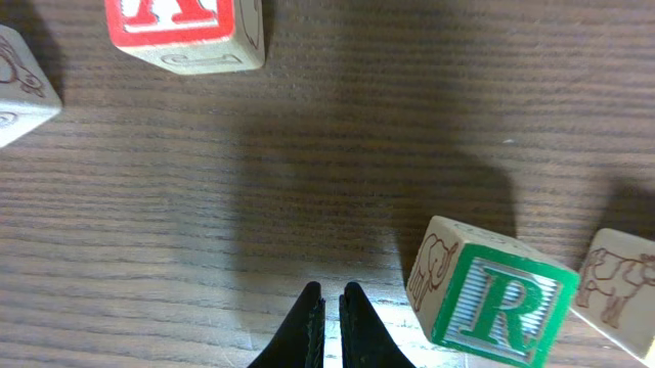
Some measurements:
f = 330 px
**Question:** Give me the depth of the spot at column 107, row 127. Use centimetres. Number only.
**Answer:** 11.0

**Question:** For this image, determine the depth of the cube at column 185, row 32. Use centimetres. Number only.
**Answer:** 7.6

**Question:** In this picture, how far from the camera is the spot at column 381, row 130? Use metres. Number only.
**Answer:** 0.107

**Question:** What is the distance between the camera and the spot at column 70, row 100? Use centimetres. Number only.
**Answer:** 10.9

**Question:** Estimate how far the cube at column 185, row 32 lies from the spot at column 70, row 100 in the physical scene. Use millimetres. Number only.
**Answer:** 63

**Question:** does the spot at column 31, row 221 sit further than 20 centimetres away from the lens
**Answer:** no

